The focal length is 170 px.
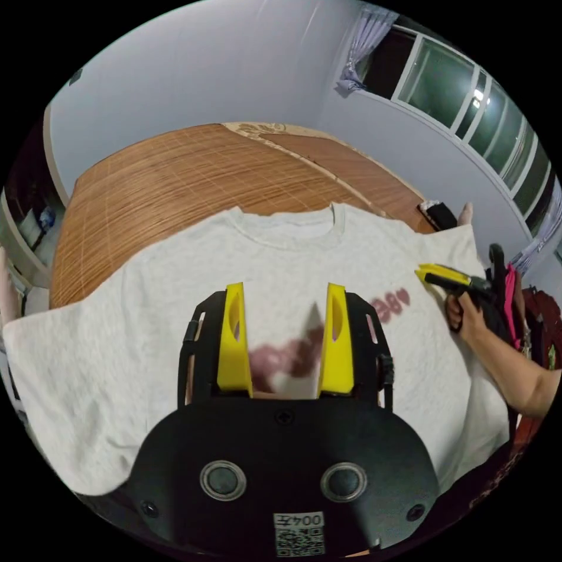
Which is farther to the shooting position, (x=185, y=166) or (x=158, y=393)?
(x=185, y=166)

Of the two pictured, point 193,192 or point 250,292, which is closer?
point 250,292

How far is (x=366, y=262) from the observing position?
31.0 centimetres

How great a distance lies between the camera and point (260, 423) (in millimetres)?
43

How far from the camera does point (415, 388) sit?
192mm

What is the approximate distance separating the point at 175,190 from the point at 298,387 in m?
0.473

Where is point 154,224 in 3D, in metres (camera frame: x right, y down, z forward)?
(-0.246, -0.111, 0.260)

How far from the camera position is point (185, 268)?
0.223 meters

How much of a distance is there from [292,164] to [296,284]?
47.4 centimetres

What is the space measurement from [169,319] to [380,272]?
0.373 m

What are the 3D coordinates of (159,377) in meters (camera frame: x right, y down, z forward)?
(-0.142, 0.110, 0.143)

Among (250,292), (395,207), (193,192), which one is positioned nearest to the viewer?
(250,292)

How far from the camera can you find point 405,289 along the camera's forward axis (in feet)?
0.976

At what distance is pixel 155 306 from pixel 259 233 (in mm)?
201

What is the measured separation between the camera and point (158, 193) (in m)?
0.313

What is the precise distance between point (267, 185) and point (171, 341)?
15.58 inches

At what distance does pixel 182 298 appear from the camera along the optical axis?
20.2 centimetres

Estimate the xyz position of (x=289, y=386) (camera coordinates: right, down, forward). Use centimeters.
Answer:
(1.0, 12.8, 17.8)

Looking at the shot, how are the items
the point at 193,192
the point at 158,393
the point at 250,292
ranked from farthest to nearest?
the point at 193,192
the point at 250,292
the point at 158,393

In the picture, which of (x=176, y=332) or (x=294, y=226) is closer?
(x=176, y=332)

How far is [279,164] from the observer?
1.564 ft

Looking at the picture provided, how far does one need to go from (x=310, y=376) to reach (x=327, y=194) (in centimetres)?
43.9

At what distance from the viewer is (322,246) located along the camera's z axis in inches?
12.01
